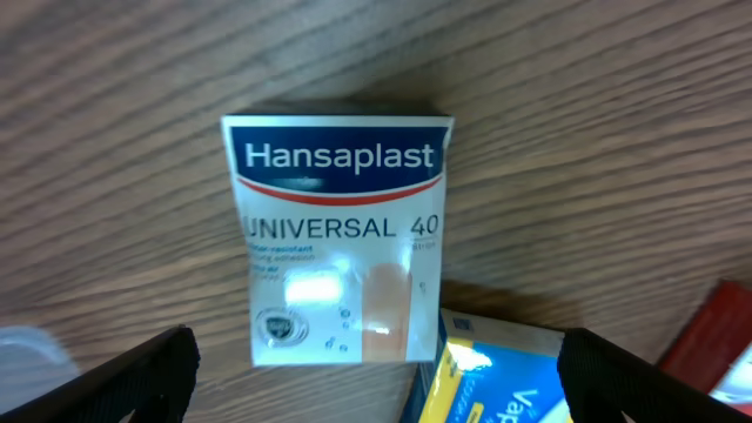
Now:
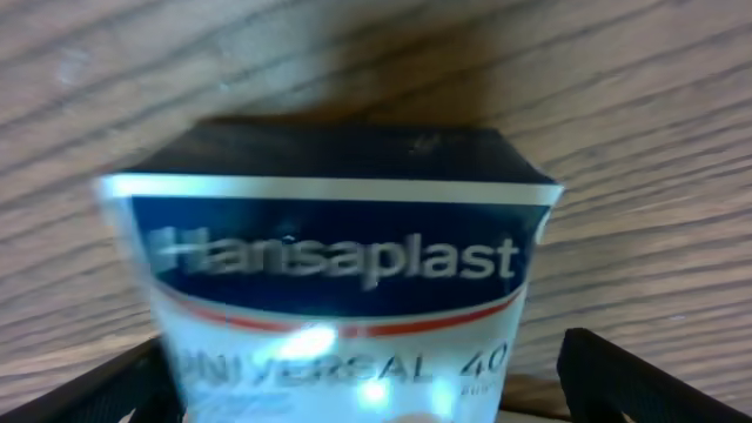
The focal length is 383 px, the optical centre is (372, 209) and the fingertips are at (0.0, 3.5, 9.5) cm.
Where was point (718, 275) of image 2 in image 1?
[595, 201]
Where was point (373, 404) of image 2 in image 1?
[361, 255]
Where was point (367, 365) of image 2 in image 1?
[355, 225]
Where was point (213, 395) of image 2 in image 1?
[267, 248]
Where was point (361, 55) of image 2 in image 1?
[351, 61]
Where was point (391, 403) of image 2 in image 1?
[372, 254]
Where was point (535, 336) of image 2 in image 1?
[476, 252]
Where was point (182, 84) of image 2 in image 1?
[245, 82]
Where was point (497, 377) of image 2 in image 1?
[435, 240]
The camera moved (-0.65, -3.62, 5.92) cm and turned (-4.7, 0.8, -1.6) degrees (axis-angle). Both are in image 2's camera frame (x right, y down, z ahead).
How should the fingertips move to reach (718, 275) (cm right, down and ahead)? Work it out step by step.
In image 1: (595, 201)
Lens distortion: small
Without the rotation = (595, 201) rotated by (4.7, -0.8, 1.6) degrees = (589, 176)
Shift in x = 589 - 718 = -129 px
Pixels from centre = 589 - 372 = 217 px
Depth = (focal length × move right - pixels from centre × move ahead) / shift = (383 × (-0.65) - 217 × 5.92) / (-129) = (-248.95 - 1284.64) / (-129) = -1533.59 / (-129) = 11.9 cm
Right of the camera ≈ 10.9 cm
Down from the camera ≈ 2.1 cm
Offset = (right, down, depth) - fingertips = (10.9, 2.1, 11.9) - (0.0, 3.5, 9.5) = (10.9, -1.4, 2.4) cm
Is that point where the fingertips would close? no
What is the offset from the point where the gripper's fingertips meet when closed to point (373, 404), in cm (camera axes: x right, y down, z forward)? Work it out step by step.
In image 1: (361, 255)
Lens distortion: small
Without the rotation = (361, 255) rotated by (4.7, -0.8, 1.6) degrees = (355, 223)
Shift in y = 223 - 404 = -181 px
Pixels from centre = 223 - 209 = 14 px
Depth = (focal length × move down - pixels from centre × move ahead) / shift = (383 × (-3.62) - 14 × 5.92) / (-181) = (-1386.46 - 82.88) / (-181) = -1469.34 / (-181) = 8.1 cm
Right of the camera = (x - centre x) × depth / focal length = (373 - 372) × 8.1 / 383 = 0.0 cm
Down from the camera = (y - centre y) × depth / focal length = (404 - 209) × 8.1 / 383 = 4.1 cm
Offset = (right, down, depth) - fingertips = (0.0, 4.1, 8.1) - (0.0, 3.5, 9.5) = (0.0, 0.6, -1.4) cm
Is that point where the fingertips would close? yes
